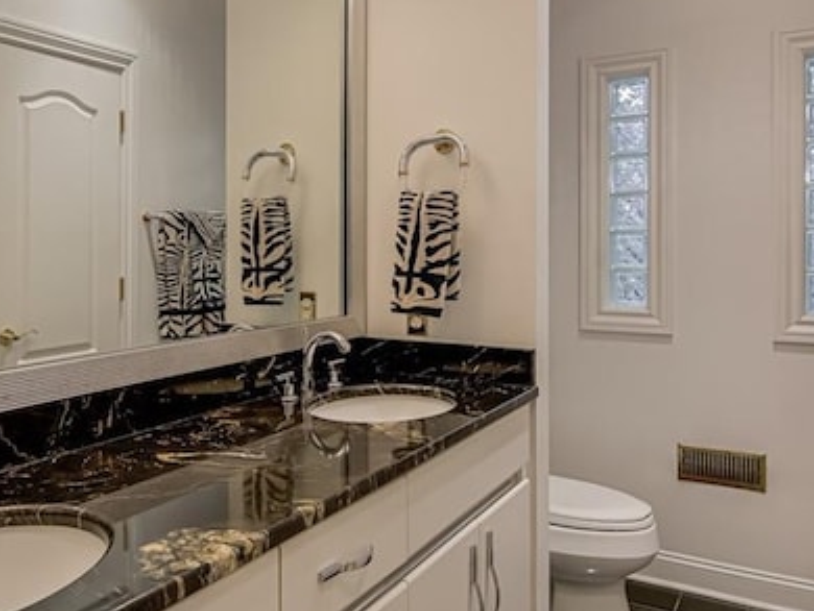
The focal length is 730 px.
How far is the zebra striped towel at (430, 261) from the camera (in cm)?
211.7
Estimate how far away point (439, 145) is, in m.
2.19
